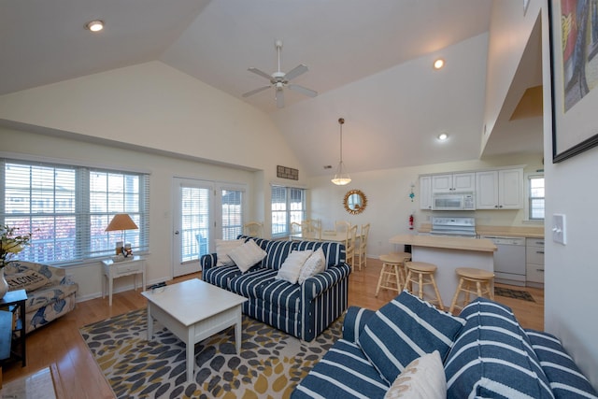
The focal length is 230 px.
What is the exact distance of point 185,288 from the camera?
2.51 m

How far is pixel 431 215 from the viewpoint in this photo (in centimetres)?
531

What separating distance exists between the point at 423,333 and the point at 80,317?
150 inches

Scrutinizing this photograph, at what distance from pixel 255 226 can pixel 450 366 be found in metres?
5.16

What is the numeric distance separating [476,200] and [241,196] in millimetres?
5087

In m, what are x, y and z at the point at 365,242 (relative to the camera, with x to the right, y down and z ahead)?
(1.58, 1.01, 5.42)

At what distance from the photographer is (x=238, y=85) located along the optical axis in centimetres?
425

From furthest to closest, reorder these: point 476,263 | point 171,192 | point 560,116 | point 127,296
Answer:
point 171,192 > point 127,296 > point 476,263 > point 560,116

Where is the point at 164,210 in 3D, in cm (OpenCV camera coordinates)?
(-248, 21, 425)

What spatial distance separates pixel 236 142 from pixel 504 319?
4.92 meters

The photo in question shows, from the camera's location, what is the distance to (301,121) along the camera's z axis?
5.48 m

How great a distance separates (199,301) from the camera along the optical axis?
2164mm

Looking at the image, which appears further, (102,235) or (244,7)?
(102,235)

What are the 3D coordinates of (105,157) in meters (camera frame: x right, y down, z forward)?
(-3.00, -0.65, 3.56)

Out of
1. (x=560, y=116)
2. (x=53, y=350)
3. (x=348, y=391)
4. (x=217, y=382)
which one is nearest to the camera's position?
(x=560, y=116)

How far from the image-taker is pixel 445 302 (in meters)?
3.09

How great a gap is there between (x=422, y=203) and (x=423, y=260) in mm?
2359

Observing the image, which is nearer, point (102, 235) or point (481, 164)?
point (102, 235)

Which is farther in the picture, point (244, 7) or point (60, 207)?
point (60, 207)

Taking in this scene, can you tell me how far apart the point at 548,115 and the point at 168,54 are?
431 cm

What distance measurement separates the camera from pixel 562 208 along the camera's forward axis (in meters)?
0.95

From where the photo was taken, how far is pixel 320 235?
5.00m

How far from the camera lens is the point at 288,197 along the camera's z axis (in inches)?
261
